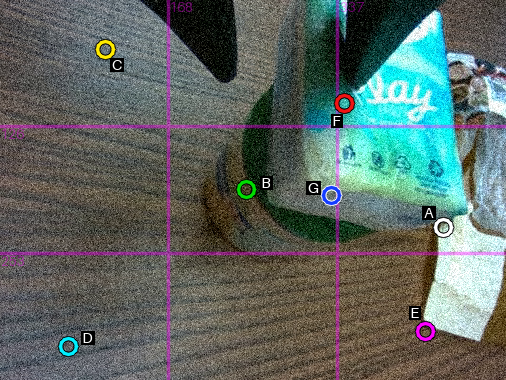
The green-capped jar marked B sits 0.13 m from the camera.
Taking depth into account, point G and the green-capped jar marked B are 0.05 m apart.
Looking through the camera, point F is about 0.08 m away.
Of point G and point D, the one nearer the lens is point G.
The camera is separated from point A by 0.23 m.
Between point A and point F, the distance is 0.19 m.
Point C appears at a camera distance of 0.18 m.
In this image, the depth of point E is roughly 0.21 m.
